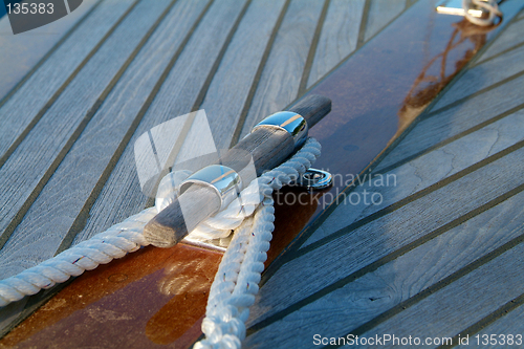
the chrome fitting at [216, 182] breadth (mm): 44
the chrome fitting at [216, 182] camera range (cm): 58.2
